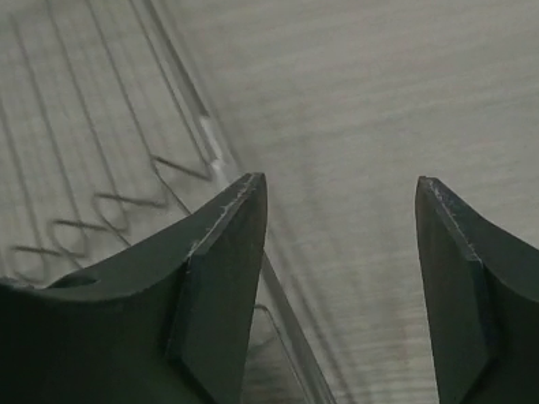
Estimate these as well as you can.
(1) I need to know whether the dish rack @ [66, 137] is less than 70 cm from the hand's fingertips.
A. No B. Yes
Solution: B
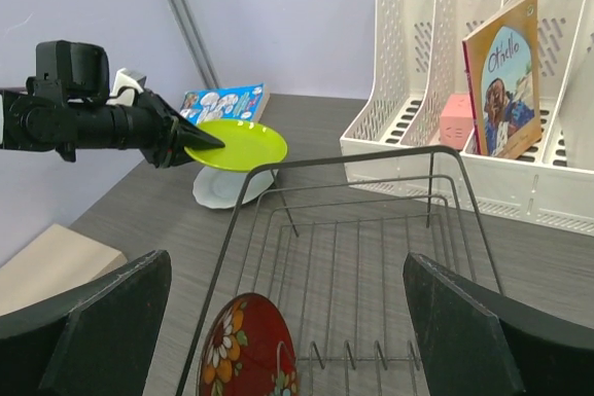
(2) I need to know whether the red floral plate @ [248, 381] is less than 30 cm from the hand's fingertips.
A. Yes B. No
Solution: A
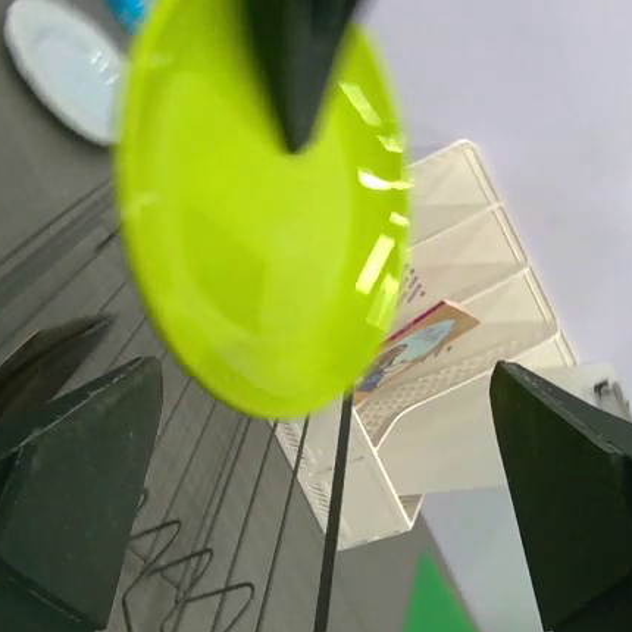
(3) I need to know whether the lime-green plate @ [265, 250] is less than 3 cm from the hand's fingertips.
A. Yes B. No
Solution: B
